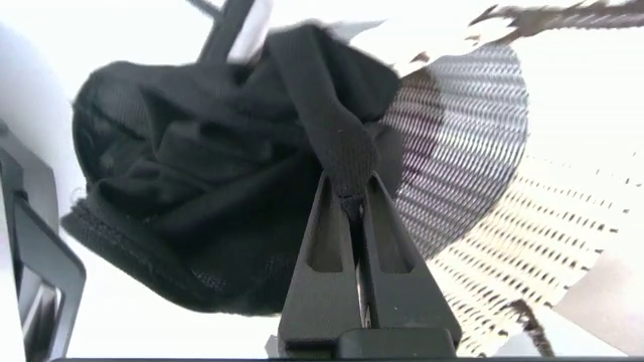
the surface at [549, 261] observed depth:
40.0cm
depth to the surface at [482, 209]:
50.5cm
the surface at [109, 276] observed depth:
54.7cm
the surface at [537, 186] camera distance:
48.2cm
proximity winner the surface at [190, 57] vs the surface at [596, 248]:
the surface at [596, 248]
depth at the surface at [56, 118]:
44.8cm
Euclidean distance the surface at [56, 118] to the surface at [549, 261]:
68.3cm
